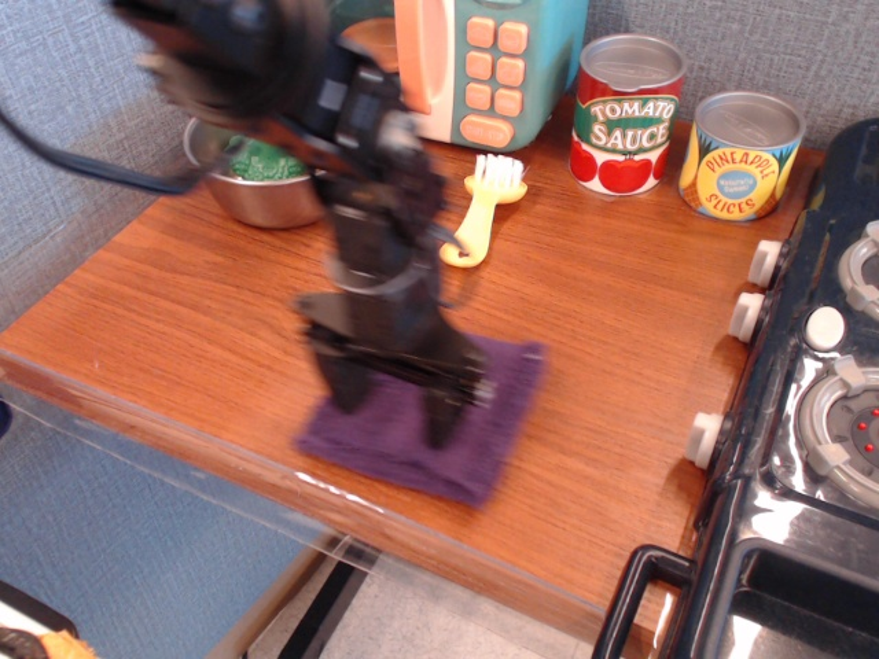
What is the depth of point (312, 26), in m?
0.229
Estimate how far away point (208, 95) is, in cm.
23.4
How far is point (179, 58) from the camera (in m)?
0.231
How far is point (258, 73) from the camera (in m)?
0.224
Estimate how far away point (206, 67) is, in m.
0.231
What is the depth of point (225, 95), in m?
0.229
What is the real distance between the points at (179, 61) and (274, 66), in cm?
3.1
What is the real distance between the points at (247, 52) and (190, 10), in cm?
2.2
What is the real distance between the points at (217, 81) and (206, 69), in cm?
0.6
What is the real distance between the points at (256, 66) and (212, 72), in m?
0.016
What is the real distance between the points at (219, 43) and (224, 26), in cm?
0.4
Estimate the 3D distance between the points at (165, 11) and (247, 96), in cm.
3.5
